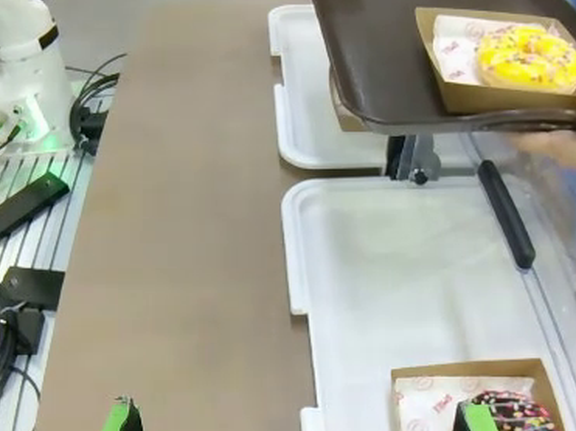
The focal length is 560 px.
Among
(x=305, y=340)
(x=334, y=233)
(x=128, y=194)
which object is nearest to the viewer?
(x=305, y=340)

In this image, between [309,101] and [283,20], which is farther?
[283,20]

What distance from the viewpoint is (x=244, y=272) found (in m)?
0.57

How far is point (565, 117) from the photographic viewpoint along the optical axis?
384 millimetres

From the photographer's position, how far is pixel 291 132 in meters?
0.71

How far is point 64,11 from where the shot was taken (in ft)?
9.87

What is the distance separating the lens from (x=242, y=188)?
2.182 ft

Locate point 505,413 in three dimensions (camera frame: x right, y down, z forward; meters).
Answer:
(0.179, 0.158, 0.415)

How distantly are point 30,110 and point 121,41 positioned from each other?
1.93 meters

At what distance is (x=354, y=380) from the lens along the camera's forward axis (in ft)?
1.57

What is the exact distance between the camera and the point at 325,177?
680mm

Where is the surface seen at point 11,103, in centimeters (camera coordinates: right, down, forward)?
(-48.6, -20.6, 90.3)

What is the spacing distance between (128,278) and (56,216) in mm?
346

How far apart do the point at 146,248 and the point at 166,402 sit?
0.19 metres

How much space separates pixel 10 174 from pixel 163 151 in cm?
38.3

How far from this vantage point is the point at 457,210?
0.63 m

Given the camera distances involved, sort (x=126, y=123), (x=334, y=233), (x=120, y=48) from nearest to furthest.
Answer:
(x=334, y=233) < (x=126, y=123) < (x=120, y=48)

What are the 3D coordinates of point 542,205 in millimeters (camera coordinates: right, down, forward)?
(301, -15, 621)

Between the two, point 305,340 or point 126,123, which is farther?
point 126,123

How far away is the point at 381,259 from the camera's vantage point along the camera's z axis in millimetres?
578

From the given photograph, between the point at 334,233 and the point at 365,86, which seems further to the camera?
the point at 334,233

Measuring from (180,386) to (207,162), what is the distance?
31.2 cm

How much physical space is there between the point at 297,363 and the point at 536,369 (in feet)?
0.71
